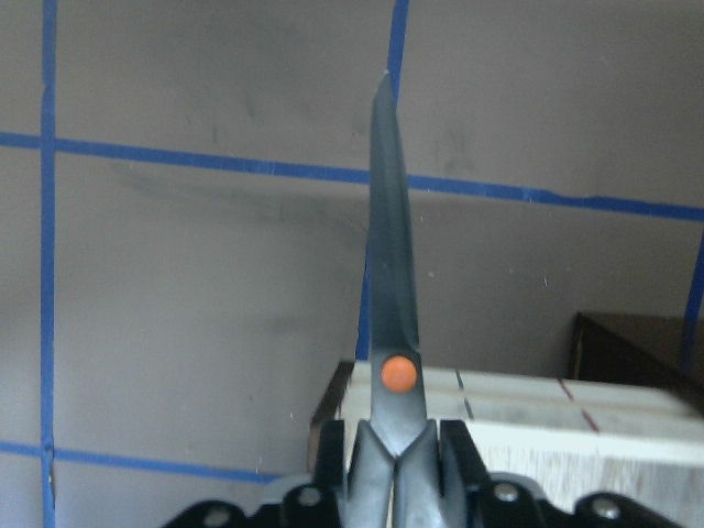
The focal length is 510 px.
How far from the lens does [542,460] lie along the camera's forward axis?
0.870 ft

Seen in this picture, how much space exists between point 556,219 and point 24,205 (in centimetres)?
38.3

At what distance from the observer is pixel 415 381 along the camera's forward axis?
0.477 ft

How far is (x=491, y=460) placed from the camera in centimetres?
26.8

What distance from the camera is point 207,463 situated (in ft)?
1.311

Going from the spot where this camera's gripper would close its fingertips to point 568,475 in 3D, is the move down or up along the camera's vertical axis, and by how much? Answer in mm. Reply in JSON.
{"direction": "down", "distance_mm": 51}

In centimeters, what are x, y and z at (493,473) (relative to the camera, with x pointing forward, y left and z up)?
(12.4, -3.4, -5.0)

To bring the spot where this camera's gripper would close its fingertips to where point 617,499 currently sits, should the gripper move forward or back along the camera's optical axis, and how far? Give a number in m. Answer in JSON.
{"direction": "back", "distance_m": 0.056}

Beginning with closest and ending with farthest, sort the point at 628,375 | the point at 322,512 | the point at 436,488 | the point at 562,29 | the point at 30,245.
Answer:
the point at 322,512
the point at 436,488
the point at 628,375
the point at 562,29
the point at 30,245

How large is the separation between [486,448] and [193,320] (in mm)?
227

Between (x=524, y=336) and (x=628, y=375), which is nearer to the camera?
(x=628, y=375)

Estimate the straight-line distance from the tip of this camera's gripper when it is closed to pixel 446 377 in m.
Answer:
0.112

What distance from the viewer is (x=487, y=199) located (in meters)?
0.363

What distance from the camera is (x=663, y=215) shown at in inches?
14.27

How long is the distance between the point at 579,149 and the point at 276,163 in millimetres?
212

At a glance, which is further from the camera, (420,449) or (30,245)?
(30,245)

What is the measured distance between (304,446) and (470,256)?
19.3cm

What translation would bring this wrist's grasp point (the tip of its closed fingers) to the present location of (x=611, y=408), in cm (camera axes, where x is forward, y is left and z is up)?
(8.4, -11.2, -1.1)

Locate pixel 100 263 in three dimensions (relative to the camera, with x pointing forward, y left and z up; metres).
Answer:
(0.375, 0.186, 0.002)

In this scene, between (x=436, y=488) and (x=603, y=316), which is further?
(x=603, y=316)

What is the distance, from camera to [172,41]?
0.349m

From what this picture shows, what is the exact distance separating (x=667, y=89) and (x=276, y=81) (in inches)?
10.56

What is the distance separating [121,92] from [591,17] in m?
0.325

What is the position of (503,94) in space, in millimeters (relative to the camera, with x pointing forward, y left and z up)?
(351, -103, 118)

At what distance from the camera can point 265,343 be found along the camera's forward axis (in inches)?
15.08

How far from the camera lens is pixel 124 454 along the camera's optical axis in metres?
0.399

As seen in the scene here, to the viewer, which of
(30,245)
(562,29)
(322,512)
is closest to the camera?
(322,512)
